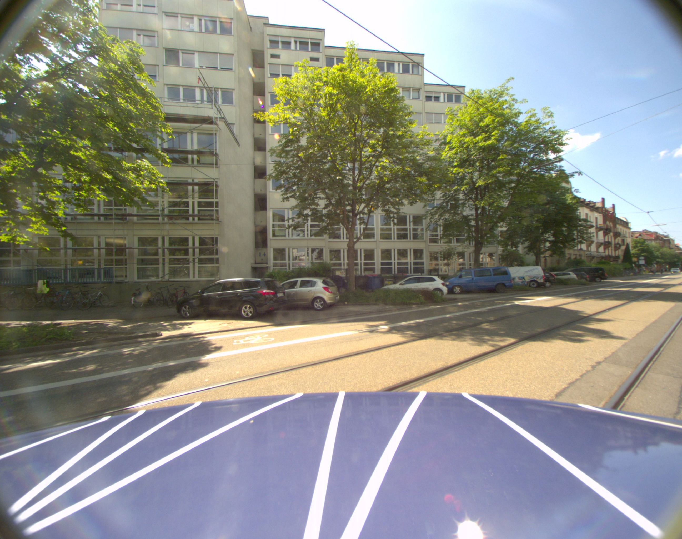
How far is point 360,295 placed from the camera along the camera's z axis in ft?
43.4

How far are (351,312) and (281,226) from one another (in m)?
18.7

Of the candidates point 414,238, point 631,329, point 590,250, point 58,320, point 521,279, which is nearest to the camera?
point 631,329

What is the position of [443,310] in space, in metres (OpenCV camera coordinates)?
(4.47, 1.68, 10.56)

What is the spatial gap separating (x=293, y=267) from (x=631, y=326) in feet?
68.1

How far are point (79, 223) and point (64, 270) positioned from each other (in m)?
3.02

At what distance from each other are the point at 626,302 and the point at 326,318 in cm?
1522

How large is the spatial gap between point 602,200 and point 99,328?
9697 centimetres

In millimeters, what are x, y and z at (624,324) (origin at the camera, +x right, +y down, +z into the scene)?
(8412, 1563, 7138)

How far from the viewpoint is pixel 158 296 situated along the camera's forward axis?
41.6ft

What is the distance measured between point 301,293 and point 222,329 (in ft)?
11.8

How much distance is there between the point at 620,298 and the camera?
13637mm

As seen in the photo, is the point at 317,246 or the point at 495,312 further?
the point at 317,246

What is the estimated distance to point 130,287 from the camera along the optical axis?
547 inches

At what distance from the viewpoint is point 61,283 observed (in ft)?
47.9

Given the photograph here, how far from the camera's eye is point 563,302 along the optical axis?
12.2m

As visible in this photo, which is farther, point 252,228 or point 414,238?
point 414,238

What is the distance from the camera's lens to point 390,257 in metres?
30.3

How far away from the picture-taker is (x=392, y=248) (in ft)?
84.5

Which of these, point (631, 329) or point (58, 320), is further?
point (58, 320)

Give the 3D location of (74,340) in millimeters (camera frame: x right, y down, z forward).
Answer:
(-7051, 1799, 6293)

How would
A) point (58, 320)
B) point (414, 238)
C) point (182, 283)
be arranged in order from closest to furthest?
point (58, 320), point (182, 283), point (414, 238)

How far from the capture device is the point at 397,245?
25792mm
